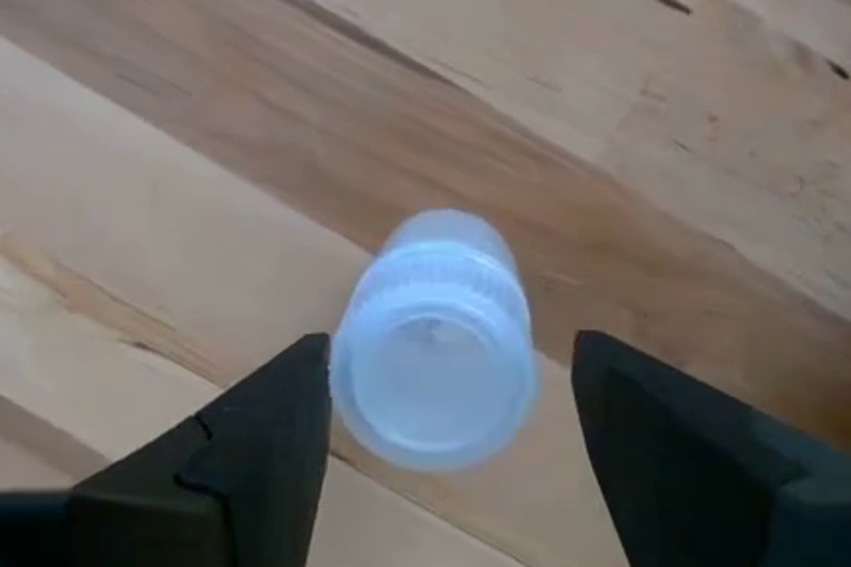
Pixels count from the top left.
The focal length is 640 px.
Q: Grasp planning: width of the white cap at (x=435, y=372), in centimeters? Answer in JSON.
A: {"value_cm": 2.9}
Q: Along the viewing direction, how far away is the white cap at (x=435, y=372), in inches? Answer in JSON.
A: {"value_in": 3.7}
